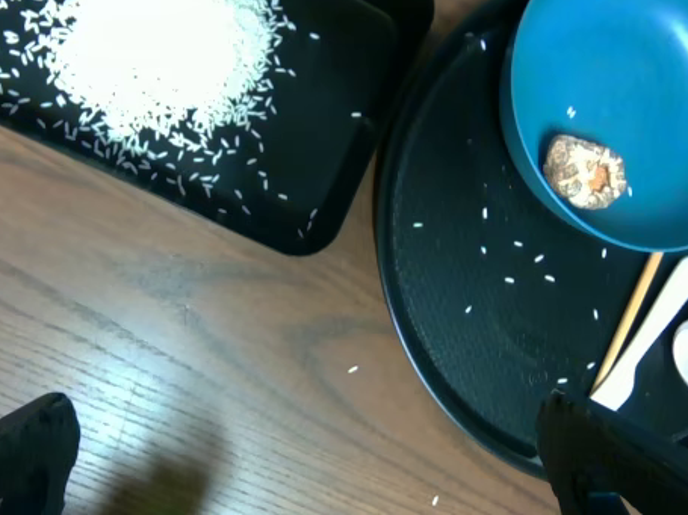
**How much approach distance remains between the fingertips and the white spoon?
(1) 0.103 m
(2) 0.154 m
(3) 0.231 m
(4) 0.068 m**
3

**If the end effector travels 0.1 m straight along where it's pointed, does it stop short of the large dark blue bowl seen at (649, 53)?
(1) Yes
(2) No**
1

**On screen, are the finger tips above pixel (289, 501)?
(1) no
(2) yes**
2

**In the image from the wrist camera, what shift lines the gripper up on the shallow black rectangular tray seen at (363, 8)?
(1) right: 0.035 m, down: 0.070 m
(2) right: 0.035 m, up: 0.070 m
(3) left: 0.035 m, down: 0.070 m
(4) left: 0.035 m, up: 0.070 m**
2

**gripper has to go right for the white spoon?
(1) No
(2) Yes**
2

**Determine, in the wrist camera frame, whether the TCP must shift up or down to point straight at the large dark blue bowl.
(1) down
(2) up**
2

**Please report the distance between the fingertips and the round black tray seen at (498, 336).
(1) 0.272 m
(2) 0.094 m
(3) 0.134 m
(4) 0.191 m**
1

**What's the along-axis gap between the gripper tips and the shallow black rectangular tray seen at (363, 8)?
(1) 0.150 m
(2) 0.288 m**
2

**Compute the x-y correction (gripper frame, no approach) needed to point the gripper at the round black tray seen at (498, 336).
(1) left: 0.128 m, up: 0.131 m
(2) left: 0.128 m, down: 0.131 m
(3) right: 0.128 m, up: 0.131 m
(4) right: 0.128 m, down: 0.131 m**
4

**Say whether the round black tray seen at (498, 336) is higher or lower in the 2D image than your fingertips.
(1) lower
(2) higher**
2

